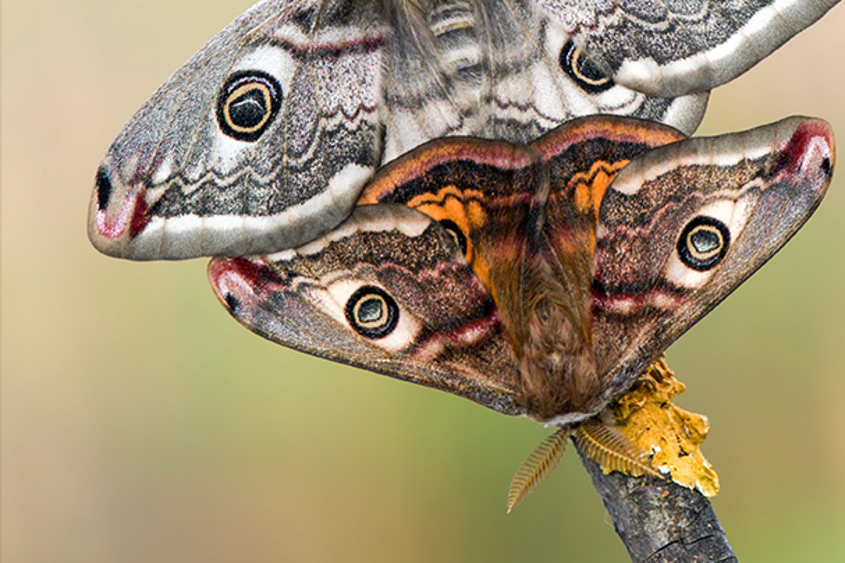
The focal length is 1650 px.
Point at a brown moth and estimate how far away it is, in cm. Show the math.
Pixel: (539, 258)
Endpoints: (247, 325), (823, 191)
Size in the image = √((823 - 247)² + (325 - 191)²) = 591 px
Physical size ≈ 4.8 cm
Distance = focal length × physical size / size in the image = 1650 × 4.8 / 591 = 13.4 cm
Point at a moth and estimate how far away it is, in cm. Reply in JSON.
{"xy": [467, 48], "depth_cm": 14.2}
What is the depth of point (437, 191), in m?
0.134
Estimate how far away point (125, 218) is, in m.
0.137
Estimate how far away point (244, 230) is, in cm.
13.6
